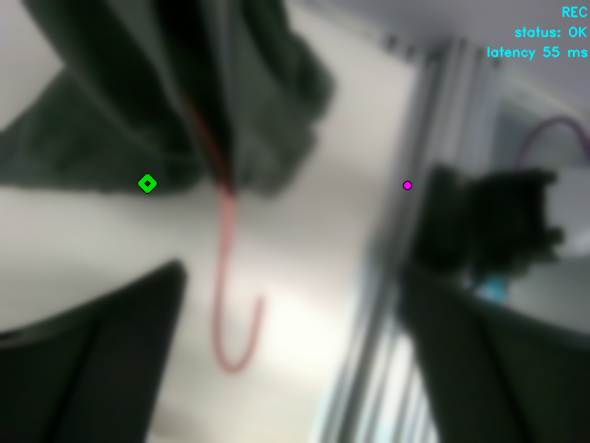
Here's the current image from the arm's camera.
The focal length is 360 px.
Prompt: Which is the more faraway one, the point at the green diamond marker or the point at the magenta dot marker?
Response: the point at the magenta dot marker

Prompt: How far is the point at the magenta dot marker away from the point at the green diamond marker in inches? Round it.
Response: around 12in

